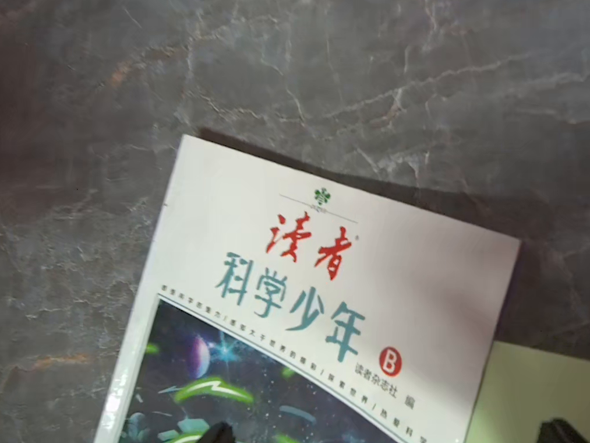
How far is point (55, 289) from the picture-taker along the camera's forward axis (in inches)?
11.97

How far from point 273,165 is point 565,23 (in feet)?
0.484

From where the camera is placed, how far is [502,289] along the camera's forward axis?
14.6 centimetres

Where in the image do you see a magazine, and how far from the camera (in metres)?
[315,332], 0.188 metres

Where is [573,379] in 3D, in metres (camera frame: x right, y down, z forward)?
(0.105, 0.056, 0.128)

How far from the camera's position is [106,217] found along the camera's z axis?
0.284 metres

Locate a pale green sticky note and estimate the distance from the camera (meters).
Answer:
[526,424], 0.135 meters

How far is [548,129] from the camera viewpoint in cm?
14.2

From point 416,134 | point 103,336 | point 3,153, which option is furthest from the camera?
point 3,153

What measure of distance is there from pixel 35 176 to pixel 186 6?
0.537 feet

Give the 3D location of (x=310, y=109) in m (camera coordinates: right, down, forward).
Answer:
(0.010, -0.054, 0.207)

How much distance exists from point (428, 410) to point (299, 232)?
0.097 metres

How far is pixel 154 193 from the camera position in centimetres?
26.3

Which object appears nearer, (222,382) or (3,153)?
(222,382)

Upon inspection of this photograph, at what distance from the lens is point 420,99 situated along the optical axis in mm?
174

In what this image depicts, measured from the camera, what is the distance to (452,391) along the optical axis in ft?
0.498

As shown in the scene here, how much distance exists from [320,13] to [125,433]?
24.3 cm

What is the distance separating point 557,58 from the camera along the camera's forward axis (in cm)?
14.3

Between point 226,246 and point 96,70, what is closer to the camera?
point 226,246
